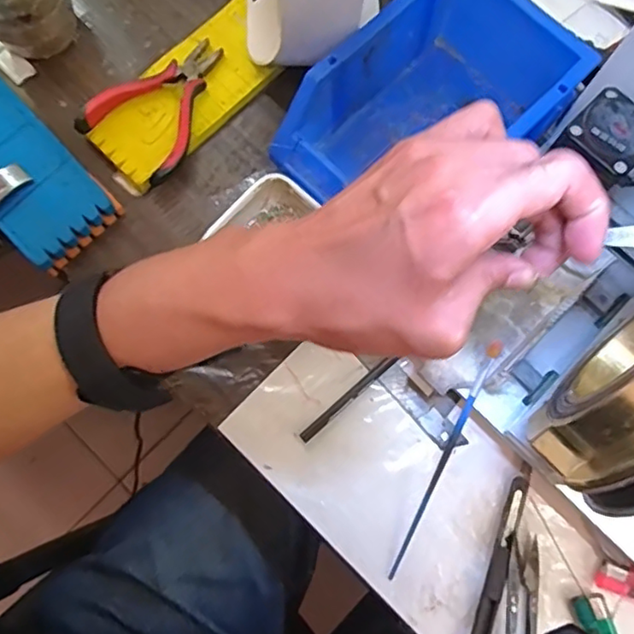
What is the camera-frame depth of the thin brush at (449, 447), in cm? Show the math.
Edge pixels: (500, 341), (388, 575)
Physical size parallel to the image plane ≈ 16.9 cm
Size in the image = √((500 − 388)² + (575 − 341)²) = 259 px
Focal length ≈ 600 px
Distance from the camera = focal length × physical size / size in the image = 600 × 16.9 / 259 = 39.2 cm
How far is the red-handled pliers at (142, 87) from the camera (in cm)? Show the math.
Edge pixels: (75, 129), (222, 50)
Physical size parallel to the image plane ≈ 12.3 cm
Size in the image = √((222 − 75)² + (129 − 50)²) = 167 px
Distance from the camera = focal length × physical size / size in the image = 600 × 12.3 / 167 = 44.2 cm
